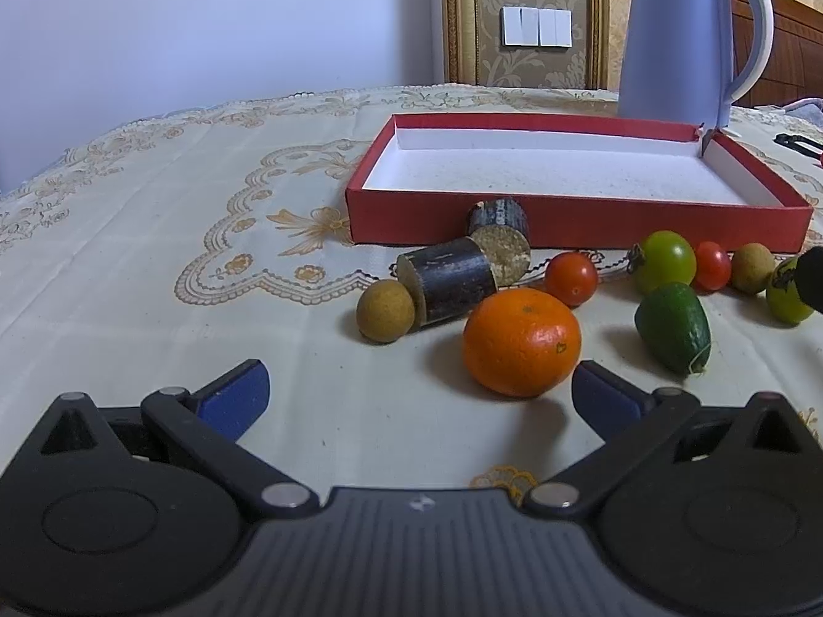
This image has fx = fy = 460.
**Question:** Suppose the image were accidentally flipped horizontally. Would the brown round fruit @ (x=384, y=314) then show up to the right or left of the blue kettle?
Options: left | right
**Answer:** right

**Question:** Once the picture is rotated 180 degrees, which would have the larger top-origin y pixel value, the green tomato @ (x=664, y=258) or the blue kettle?
Options: the blue kettle | the green tomato
**Answer:** the blue kettle

**Question:** If objects in the photo were listed from top to bottom, which of the green tomato @ (x=664, y=258) or the blue kettle would come later?
Options: the blue kettle | the green tomato
**Answer:** the green tomato

**Question:** If the brown round fruit @ (x=384, y=314) tows the blue kettle behind it, which way is the pair heading in the image, left or right?
Options: left | right
**Answer:** left

**Question:** If a point cloud filter discards everything beyond a cutoff distance, which of the blue kettle or the green tomato @ (x=664, y=258) could survive while the other is cut?
Options: the green tomato | the blue kettle
**Answer:** the green tomato

**Question:** Is it correct to say that the blue kettle sits farther from the camera than the brown round fruit @ (x=384, y=314)?
Options: no | yes
**Answer:** yes

